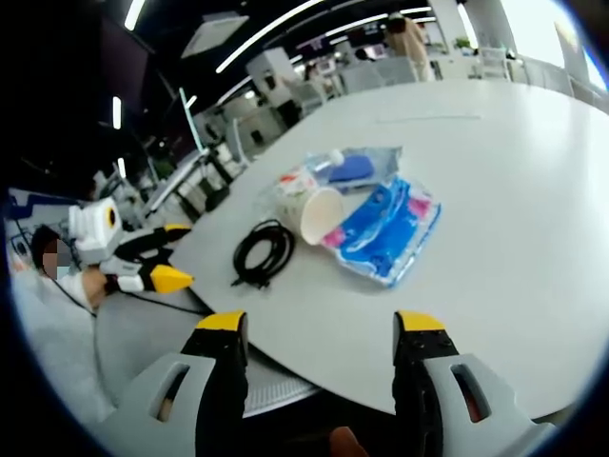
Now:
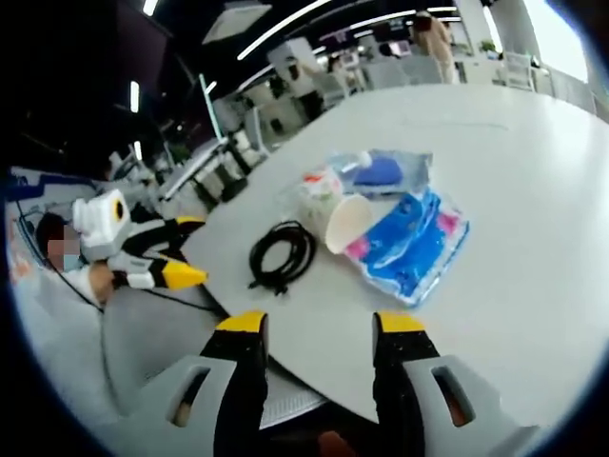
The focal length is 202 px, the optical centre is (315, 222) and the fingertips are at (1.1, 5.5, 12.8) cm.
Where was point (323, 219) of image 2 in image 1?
[297, 213]
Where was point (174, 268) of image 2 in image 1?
[162, 272]
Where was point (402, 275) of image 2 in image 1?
[377, 258]
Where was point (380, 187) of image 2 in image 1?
[352, 181]
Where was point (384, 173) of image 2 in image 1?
[357, 169]
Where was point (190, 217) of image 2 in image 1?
[177, 225]
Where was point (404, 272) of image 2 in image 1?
[379, 255]
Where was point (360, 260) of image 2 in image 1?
[335, 247]
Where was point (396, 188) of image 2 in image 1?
[368, 180]
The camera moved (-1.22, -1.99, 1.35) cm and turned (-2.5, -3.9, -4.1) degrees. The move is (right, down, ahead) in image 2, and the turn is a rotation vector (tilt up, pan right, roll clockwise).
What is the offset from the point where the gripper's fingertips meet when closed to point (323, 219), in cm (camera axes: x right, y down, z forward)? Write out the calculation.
Match in image 1: (297, 213)
Lens distortion: small
Corrected for the turn = (297, 213) rotated by (2.5, 3.9, 4.1) degrees = (312, 203)
Parallax in y = 203 − 219 = -16 px
Pixels from centre = 203 − 222 = -19 px
Depth = (focal length × move down − pixels from centre × move ahead) ÷ parallax = (202 × (-1.99) − (-19) × 1.35) ÷ (-16) = (-401.98 − (-25.65)) ÷ (-16) = -376.33 ÷ (-16) = 23.5 cm
Right of the camera = (x − centre x) × depth ÷ focal length = (323 − 315) × 23.5 ÷ 202 = 0.9 cm
Down from the camera = (y − centre y) × depth ÷ focal length = (219 − 222) × 23.5 ÷ 202 = -0.3 cm
From the fingertips = (right, down, depth) − fingertips = (0.9, -0.3, 23.5) − (1.1, 5.5, 12.8) = (-0.2, -5.8, 10.7) cm
Between the fingers? no
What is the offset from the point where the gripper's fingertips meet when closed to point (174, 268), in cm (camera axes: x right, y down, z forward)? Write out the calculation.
Match in image 1: (162, 272)
Lens distortion: too large to triangulate
Depth ≈ 17.1 cm
Right of the camera ≈ -14.8 cm
Down from the camera ≈ 4.9 cm
From the fingertips = (right, down, depth) − fingertips = (-14.8, 4.9, 17.1) − (1.1, 5.5, 12.8) = (-15.9, -0.6, 4.3) cm
Between the fingers? no
